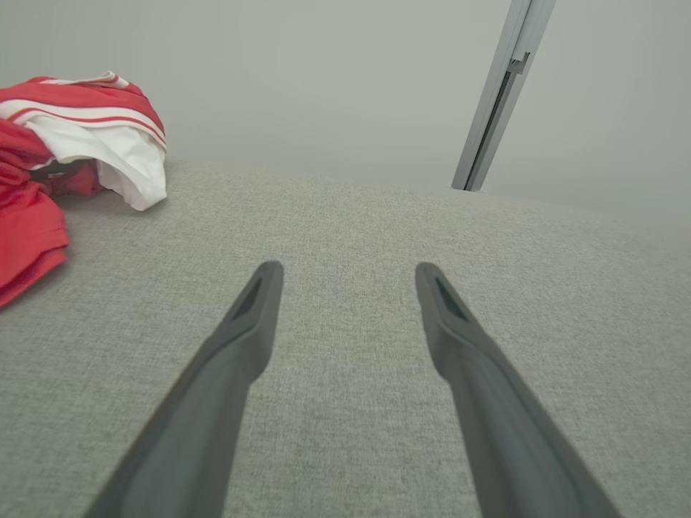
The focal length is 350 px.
### Is the surface at (395, 197) nearer to the camera than the surface at (309, 241), or the other way round?
The surface at (309, 241).

### what is distance between the surface at (345, 109) and the surface at (171, 61)
12.1 inches.

### The surface at (309, 241) and the surface at (373, 451): distance?
6.2 inches.

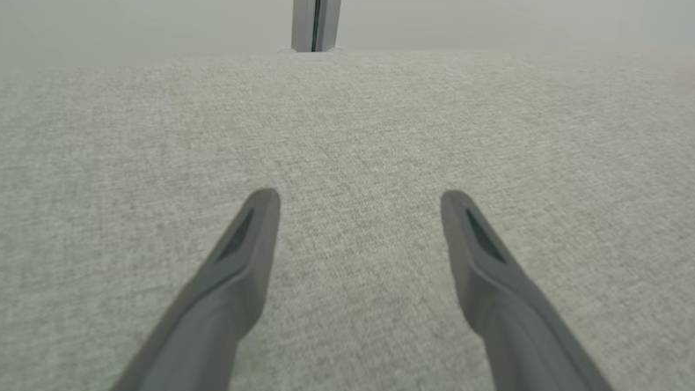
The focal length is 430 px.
### Is the surface at (493, 100) nearer to the camera than the surface at (459, 4), or the other way round?
The surface at (493, 100).

### what is distance between the surface at (493, 100) and the surface at (569, 114)
1.6 inches.

### The surface at (184, 127) and the surface at (679, 295): distance?
7.5 inches.

